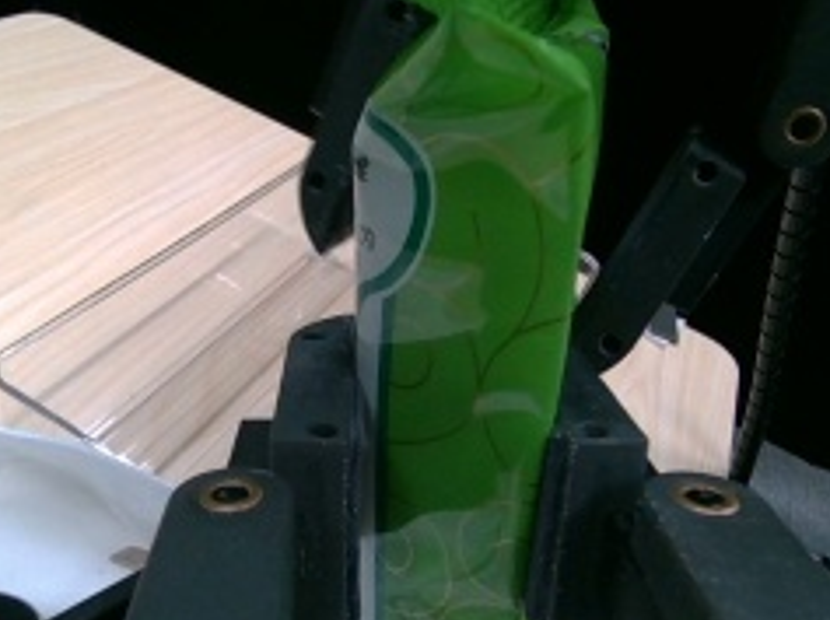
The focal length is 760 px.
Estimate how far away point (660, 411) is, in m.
0.451
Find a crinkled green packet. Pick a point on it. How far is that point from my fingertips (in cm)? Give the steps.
Where the fingertips would meet: pixel (442, 399), depth ≈ 11.2 cm
Crinkled green packet: pixel (481, 131), depth ≈ 6.9 cm
Forward = object depth - fingertip depth = 6.9 - 11.2 = -4.3 cm
Right of the fingertips ≈ 0.0 cm
Down from the fingertips ≈ -2.5 cm
Distance = √(forward² + right² + down²) = √((-4.3)² + 0.0² + (-2.5)²) = 5.0 cm
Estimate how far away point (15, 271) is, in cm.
38.4
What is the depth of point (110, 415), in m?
0.336
